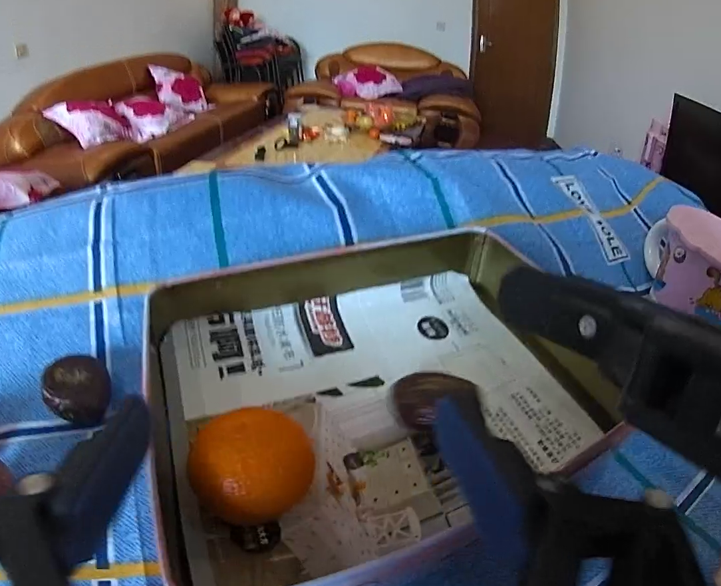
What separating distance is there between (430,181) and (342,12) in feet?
13.237

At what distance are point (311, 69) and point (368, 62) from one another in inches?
30.18

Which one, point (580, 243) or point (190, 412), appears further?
point (580, 243)

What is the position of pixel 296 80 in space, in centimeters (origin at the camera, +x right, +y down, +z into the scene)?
(-56.3, -208.6, 356.6)

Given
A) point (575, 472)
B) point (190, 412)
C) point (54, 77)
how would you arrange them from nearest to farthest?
1. point (575, 472)
2. point (190, 412)
3. point (54, 77)

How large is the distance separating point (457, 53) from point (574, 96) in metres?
1.203

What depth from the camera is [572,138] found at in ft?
10.730

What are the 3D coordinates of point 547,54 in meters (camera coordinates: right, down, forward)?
(1.972, -2.320, 3.260)

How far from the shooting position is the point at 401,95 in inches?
116.96

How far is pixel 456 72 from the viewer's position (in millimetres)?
3225

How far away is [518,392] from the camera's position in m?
0.199

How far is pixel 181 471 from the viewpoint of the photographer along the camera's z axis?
0.145 m

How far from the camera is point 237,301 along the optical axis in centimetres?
20.8

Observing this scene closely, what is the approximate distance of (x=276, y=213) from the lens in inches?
9.78

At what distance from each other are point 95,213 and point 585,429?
31.2cm

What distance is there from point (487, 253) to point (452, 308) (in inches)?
1.63

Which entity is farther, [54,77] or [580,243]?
[54,77]

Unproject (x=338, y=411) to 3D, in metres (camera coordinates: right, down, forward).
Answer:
(-0.009, 0.055, 0.185)

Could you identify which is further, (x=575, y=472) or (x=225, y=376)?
(x=225, y=376)

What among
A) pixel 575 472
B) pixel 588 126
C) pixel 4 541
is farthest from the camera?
pixel 588 126

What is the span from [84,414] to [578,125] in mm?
4005

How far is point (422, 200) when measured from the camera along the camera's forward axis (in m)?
0.282

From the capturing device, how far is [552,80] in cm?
340.7
